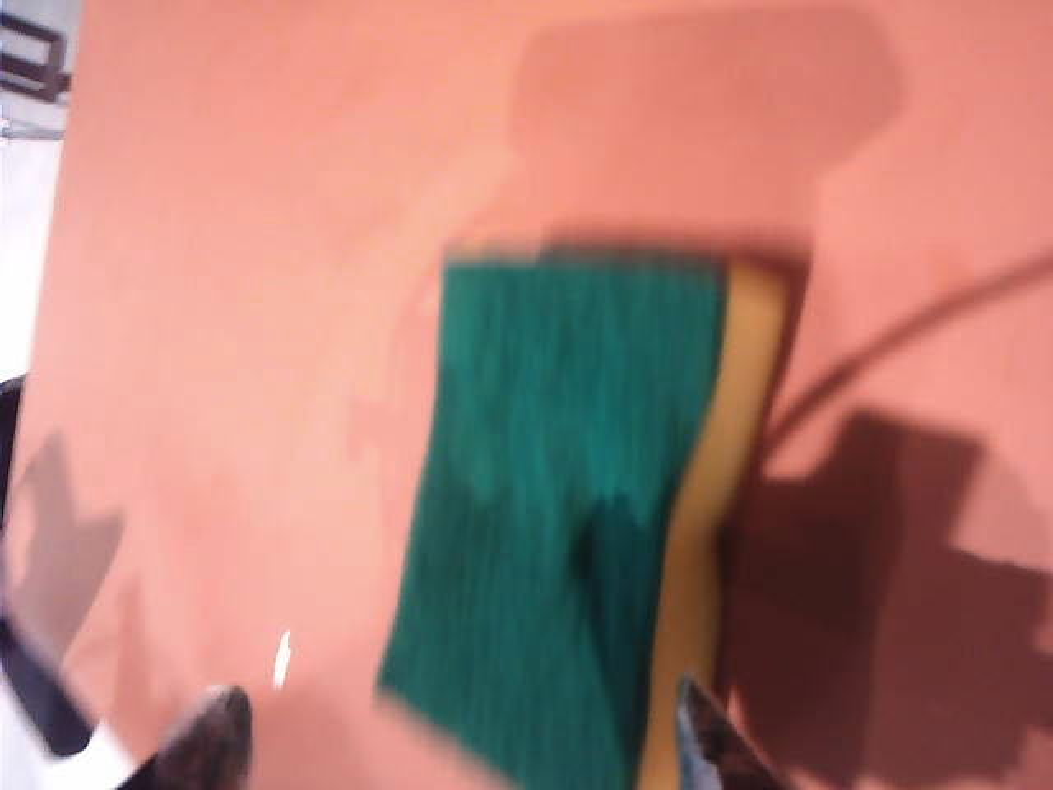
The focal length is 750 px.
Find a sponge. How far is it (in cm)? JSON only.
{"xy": [560, 558], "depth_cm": 14.9}
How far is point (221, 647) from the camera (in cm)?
28.1
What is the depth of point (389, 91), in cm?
23.5
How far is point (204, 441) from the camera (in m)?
0.30
